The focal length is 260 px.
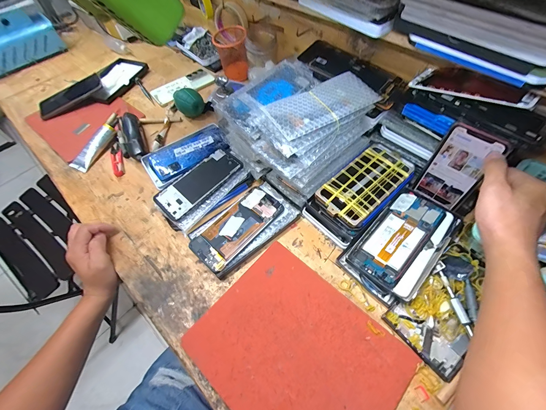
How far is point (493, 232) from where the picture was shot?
0.973 ft

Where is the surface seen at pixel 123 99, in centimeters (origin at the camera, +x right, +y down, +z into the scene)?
(-37.6, -26.6, 65.2)

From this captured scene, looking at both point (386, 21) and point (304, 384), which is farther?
point (386, 21)

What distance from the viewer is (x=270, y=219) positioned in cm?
43.2

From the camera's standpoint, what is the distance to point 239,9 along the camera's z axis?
612mm

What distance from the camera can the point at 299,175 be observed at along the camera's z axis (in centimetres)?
39.0

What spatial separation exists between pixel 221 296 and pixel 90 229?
0.239 m

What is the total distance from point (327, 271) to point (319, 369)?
0.431ft

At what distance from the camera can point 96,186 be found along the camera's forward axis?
51.0 centimetres

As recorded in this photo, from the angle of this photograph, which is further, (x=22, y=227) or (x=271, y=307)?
(x=22, y=227)

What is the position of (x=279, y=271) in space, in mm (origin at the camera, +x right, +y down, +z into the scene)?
(10, 103, 399)

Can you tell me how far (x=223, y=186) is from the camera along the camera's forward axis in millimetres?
465

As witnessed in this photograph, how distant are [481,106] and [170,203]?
49.1 centimetres

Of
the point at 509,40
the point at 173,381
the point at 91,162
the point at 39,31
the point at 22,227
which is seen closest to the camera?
the point at 509,40

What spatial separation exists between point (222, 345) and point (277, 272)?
123 millimetres

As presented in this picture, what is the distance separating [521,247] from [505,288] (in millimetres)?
52

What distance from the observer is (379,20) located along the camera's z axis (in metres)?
0.359

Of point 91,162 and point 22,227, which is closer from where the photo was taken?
point 91,162

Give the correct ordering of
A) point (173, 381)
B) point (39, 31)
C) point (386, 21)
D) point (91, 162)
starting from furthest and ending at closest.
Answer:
point (39, 31)
point (91, 162)
point (173, 381)
point (386, 21)

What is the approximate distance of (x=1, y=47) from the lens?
2.043 ft

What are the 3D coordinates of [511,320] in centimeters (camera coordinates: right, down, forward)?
(21.5, 10.4, 23.3)

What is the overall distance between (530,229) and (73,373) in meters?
0.617

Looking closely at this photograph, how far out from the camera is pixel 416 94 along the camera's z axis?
408 mm
